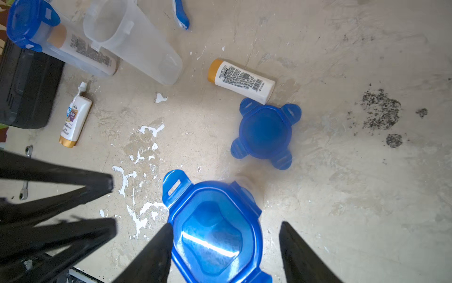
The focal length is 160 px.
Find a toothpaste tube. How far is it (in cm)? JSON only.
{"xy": [75, 99], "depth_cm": 39.3}
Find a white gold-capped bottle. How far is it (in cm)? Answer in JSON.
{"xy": [240, 81], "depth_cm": 26.8}
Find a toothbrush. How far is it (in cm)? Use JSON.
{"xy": [180, 15], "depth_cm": 33.5}
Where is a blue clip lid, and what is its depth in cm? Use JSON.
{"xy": [215, 232], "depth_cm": 13.2}
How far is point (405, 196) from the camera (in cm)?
21.2
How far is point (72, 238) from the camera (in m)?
0.081
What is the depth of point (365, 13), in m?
0.250
